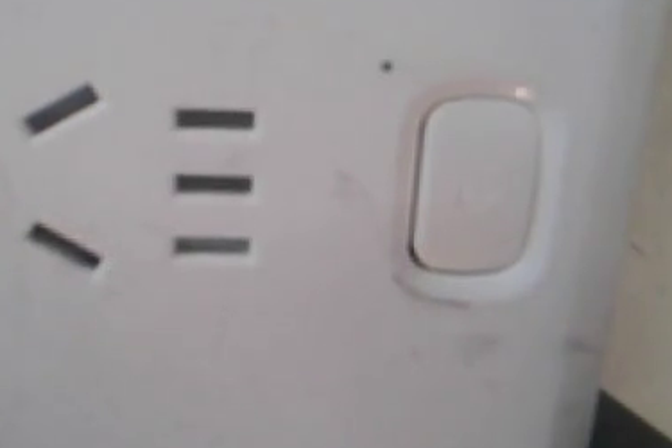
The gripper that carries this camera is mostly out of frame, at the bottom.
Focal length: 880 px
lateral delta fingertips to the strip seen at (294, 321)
0.3 centimetres right.
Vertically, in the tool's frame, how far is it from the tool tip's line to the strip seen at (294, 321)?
3.5 centimetres up.
